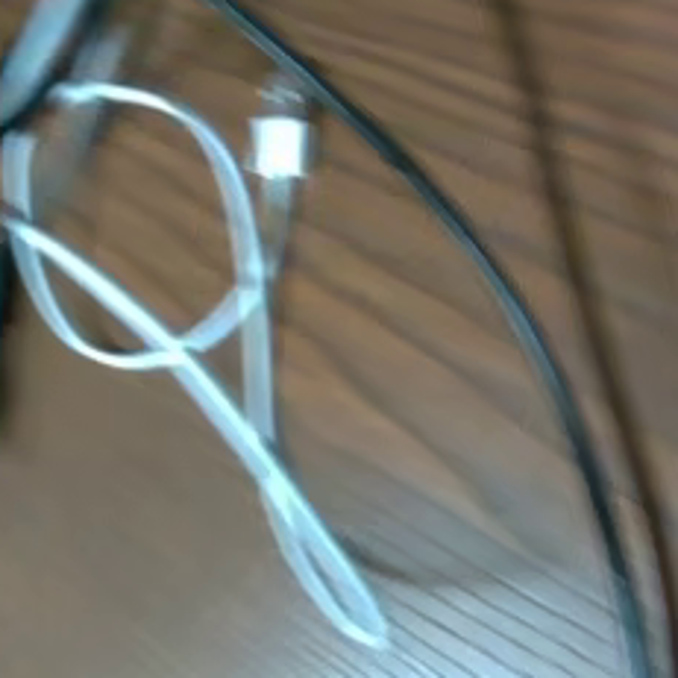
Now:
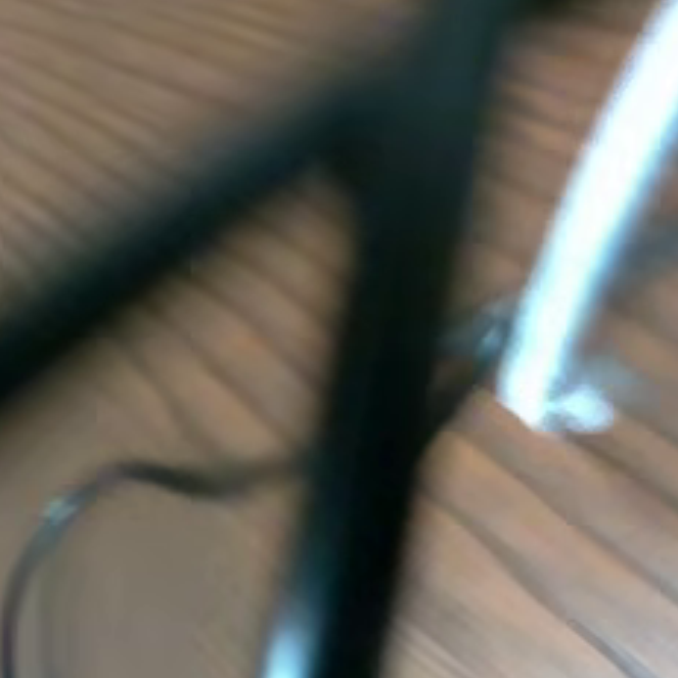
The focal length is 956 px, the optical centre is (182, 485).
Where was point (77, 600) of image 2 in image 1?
out of view
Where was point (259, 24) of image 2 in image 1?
out of view
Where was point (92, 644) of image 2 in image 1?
out of view
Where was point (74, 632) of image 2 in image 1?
out of view
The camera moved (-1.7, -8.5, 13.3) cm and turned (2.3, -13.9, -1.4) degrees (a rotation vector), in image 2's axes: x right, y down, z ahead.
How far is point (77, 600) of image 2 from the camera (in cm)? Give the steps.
In image 1: out of view, so can't triangulate
Depth ≈ 30.0 cm
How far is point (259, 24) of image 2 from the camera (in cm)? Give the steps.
In image 1: out of view, so can't triangulate
Depth ≈ 23.9 cm
